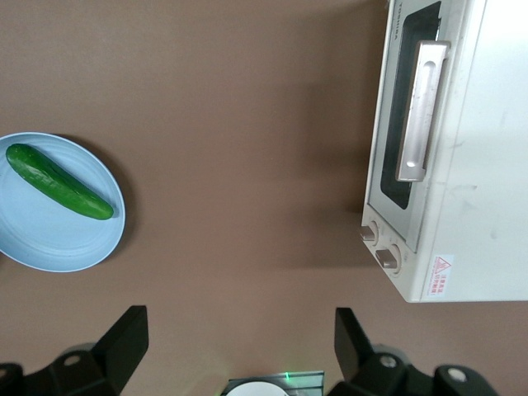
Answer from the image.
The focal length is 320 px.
1. how far sideways is the silver bar handle @ (431, 53) from the tool tip
Right 0.159 m
2. in gripper frame, up/down to the silver bar handle @ (431, 53)?
Up 0.168 m
3. how far forward along the tool axis is the silver bar handle @ (431, 53) relative to the finger tips
About 0.156 m
